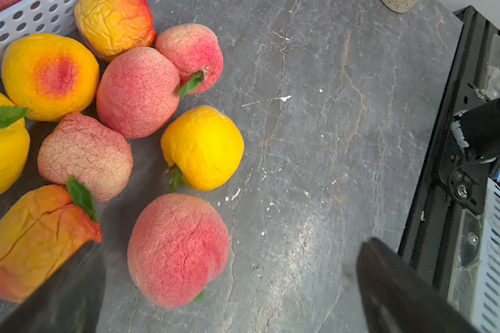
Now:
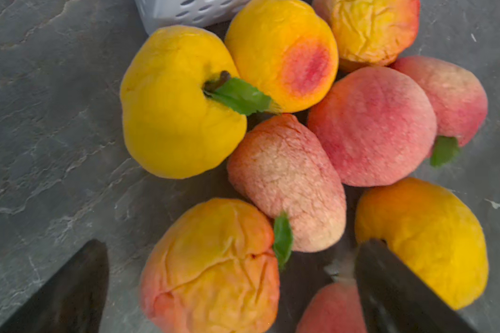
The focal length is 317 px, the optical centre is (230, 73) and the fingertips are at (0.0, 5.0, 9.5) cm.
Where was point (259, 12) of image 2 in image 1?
[8, 55]
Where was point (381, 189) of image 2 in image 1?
[165, 128]
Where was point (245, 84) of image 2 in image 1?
[4, 108]
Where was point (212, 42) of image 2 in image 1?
out of view
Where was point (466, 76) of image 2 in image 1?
[190, 28]
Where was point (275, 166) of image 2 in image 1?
[54, 150]
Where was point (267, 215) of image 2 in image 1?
[62, 184]
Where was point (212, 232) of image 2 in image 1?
[14, 215]
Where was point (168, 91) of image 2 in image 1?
out of view
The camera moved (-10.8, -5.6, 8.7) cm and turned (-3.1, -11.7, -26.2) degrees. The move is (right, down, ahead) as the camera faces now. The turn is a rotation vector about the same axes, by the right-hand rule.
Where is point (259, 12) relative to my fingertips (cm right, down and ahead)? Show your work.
In image 1: (8, 55)
Lens distortion: small
Without the rotation = (8, 55) rotated by (3.1, 11.7, 26.2) degrees = (120, -33)
Parallax in x = 120 - 259 = -139 px
Pixels from centre = 120 - 230 = -110 px
Depth = (focal length * move right - pixels from centre * move ahead) / parallax = (317 * (-10.8) - (-110) * 8.7) / (-139) = (-3423.6 - (-957)) / (-139) = -2466.6 / (-139) = 17.7 cm
Right of the camera: about 1.6 cm
Down from the camera: about -3.2 cm
Offset = (right, down, depth) - fingertips = (1.6, -3.2, 17.7) - (0.0, 5.0, 9.5) = (1.6, -8.2, 8.2) cm
Between the fingers? no
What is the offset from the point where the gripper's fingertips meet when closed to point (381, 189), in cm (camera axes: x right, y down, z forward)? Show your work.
In image 1: (165, 128)
Lens distortion: small
Without the rotation = (165, 128) rotated by (3.1, 11.7, 26.2) degrees = (216, 91)
Parallax in x = 216 - 381 = -165 px
Pixels from centre = 216 - 230 = -14 px
Depth = (focal length * move right - pixels from centre * move ahead) / parallax = (317 * (-10.8) - (-14) * 8.7) / (-165) = (-3423.6 - (-121.8)) / (-165) = -3301.8 / (-165) = 20.0 cm
Right of the camera: about 9.5 cm
Down from the camera: about 6.9 cm
Offset = (right, down, depth) - fingertips = (9.5, 6.9, 20.0) - (0.0, 5.0, 9.5) = (9.5, 1.9, 10.5) cm
Between the fingers? no
